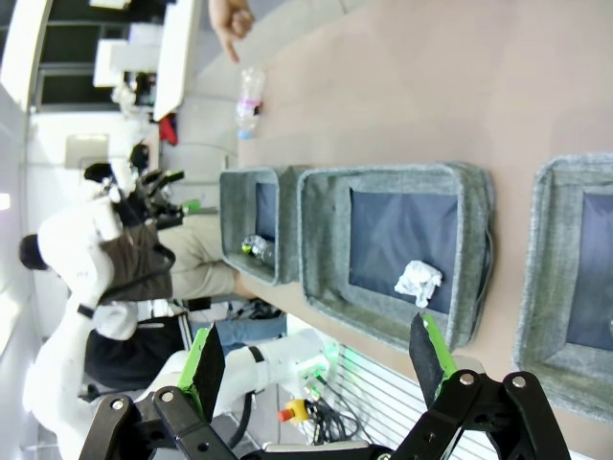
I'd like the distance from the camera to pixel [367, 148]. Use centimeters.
53.7

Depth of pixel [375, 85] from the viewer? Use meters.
0.505

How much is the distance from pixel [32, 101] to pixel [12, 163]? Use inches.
49.0

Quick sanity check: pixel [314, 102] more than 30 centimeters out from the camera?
Yes.

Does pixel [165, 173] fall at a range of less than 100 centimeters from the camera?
Yes.

